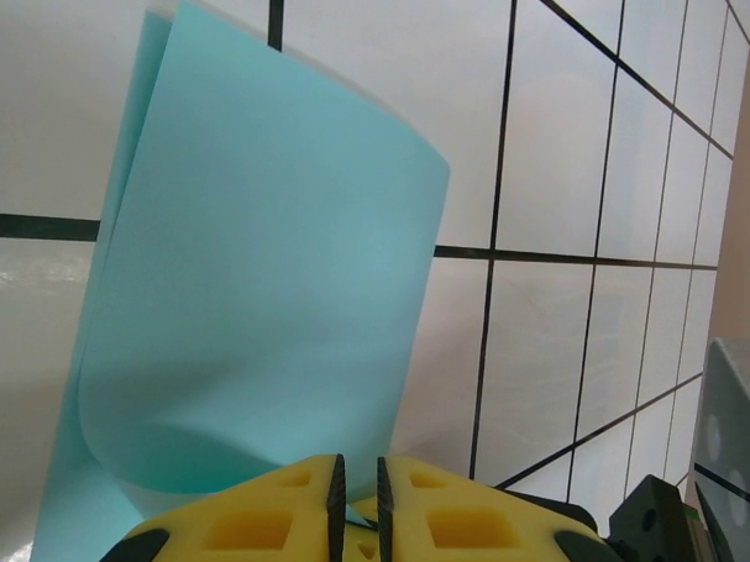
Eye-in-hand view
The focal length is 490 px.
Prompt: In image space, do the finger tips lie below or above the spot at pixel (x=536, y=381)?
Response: Below.

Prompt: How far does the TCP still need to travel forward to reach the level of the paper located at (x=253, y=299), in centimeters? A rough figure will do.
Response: 4 cm.

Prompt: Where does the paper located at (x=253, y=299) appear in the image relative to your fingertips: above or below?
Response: Above.

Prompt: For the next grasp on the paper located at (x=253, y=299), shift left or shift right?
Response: Left.

